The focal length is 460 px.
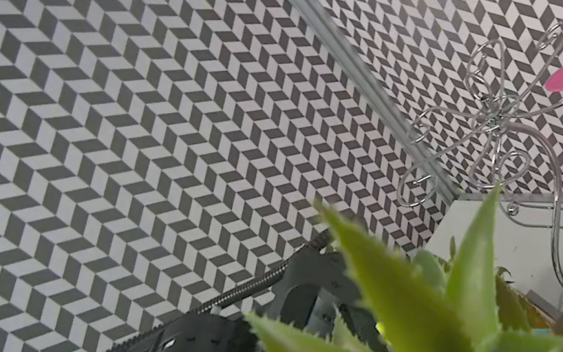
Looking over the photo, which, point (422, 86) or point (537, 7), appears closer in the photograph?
point (537, 7)

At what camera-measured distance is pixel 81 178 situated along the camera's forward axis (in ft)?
2.516

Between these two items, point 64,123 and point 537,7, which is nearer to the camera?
point 537,7

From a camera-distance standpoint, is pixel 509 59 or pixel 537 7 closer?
pixel 537 7

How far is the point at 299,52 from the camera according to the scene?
88.9 cm

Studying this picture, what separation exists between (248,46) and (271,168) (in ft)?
0.664

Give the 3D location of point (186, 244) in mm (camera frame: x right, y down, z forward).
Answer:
(-133, 99, 822)

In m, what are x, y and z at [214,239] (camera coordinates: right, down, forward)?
(-0.095, 0.095, 0.838)

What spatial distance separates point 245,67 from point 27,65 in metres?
0.284

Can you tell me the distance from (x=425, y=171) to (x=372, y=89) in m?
0.213

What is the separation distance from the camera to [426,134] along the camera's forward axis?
90.2cm

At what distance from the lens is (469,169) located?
0.866 metres

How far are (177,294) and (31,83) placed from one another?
0.338 meters

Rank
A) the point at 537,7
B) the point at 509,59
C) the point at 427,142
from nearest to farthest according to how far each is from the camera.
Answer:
the point at 537,7, the point at 509,59, the point at 427,142

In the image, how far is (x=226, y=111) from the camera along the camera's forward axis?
0.841 meters

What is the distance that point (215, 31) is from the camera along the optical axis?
83.1 cm

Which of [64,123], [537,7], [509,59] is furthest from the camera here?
[64,123]

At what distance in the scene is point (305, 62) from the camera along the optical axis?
894 millimetres

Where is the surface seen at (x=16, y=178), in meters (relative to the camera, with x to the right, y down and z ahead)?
(-0.317, -0.001, 0.740)

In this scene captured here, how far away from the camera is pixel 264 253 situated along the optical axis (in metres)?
0.881

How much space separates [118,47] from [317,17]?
0.319m

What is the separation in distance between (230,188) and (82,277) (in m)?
0.223

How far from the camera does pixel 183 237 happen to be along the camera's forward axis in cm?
81.9
